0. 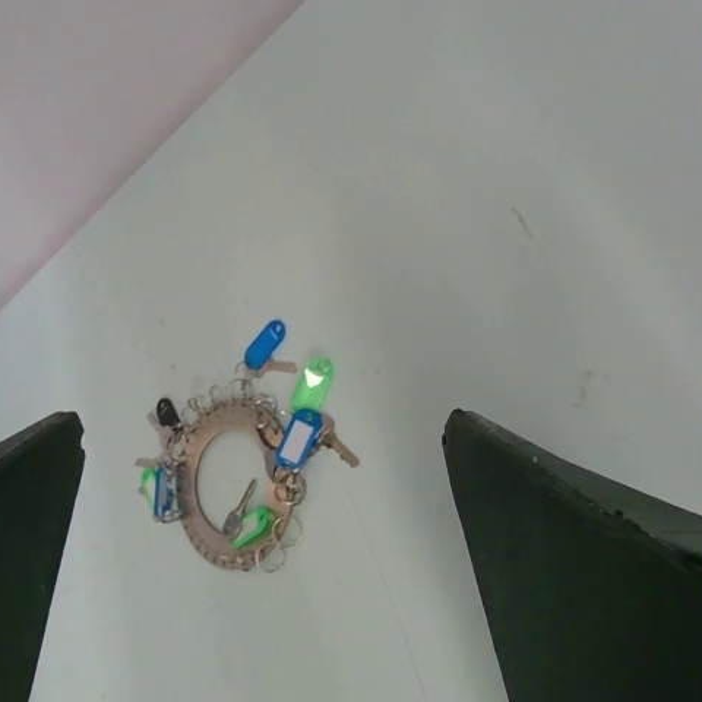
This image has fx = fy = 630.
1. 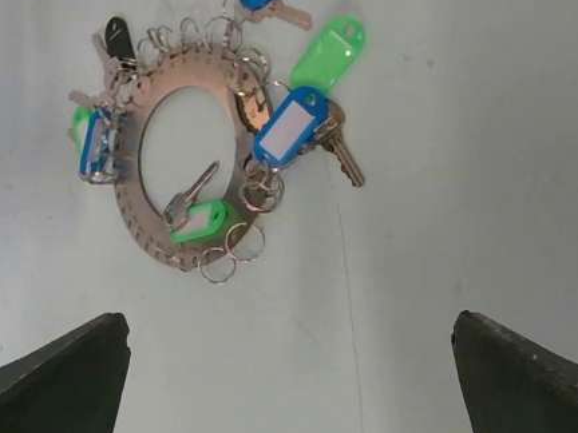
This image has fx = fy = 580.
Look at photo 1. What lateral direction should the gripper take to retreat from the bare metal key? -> right
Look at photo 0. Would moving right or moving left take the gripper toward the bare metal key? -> left
